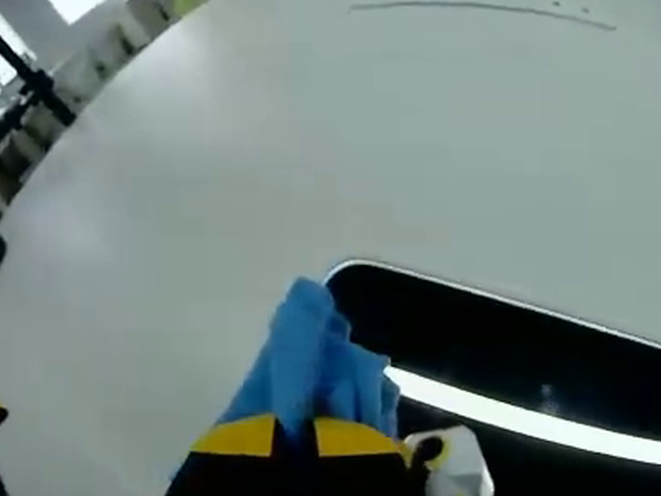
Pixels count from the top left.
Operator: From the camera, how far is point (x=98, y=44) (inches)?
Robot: approximately 125.0 in
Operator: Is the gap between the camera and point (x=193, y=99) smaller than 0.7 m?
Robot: yes
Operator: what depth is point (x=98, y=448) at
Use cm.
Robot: approximately 14.5 cm
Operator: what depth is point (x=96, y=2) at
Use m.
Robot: approximately 2.925 m
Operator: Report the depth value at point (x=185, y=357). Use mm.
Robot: approximately 165 mm
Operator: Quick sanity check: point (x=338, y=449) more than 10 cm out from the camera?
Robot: no
